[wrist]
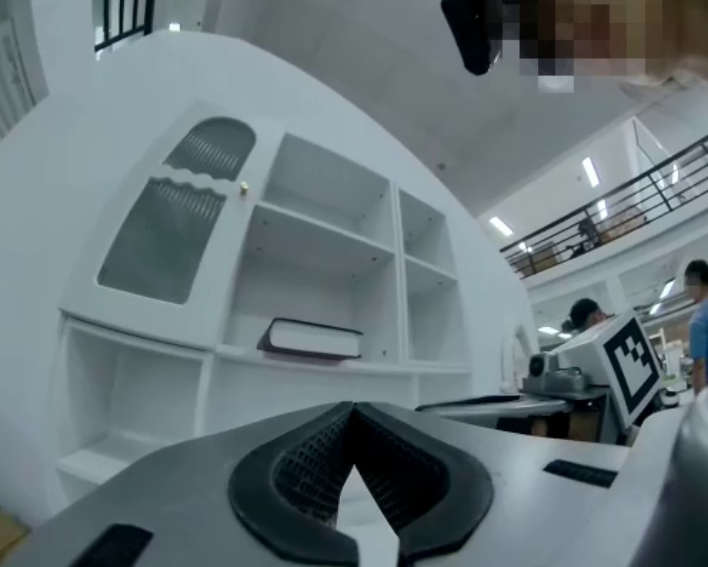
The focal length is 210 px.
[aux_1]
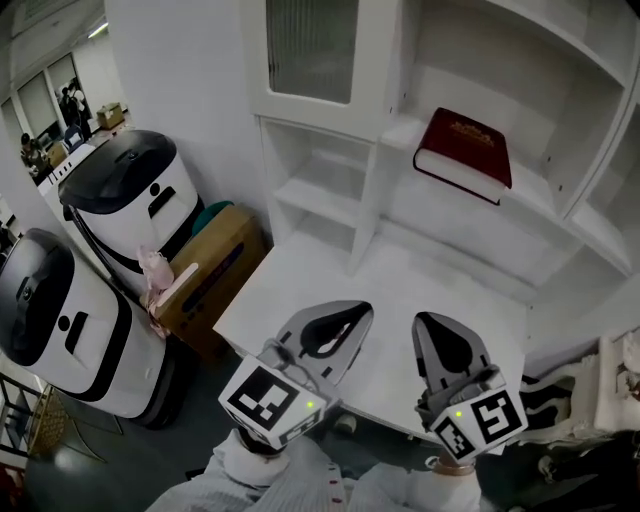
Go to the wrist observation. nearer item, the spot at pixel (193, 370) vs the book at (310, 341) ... book at (310, 341)
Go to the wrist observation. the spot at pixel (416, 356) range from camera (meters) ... 0.8
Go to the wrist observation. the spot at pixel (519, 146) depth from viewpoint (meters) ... 3.1
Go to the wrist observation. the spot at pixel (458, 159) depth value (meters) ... 4.0
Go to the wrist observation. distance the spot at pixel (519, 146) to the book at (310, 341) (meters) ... 5.0
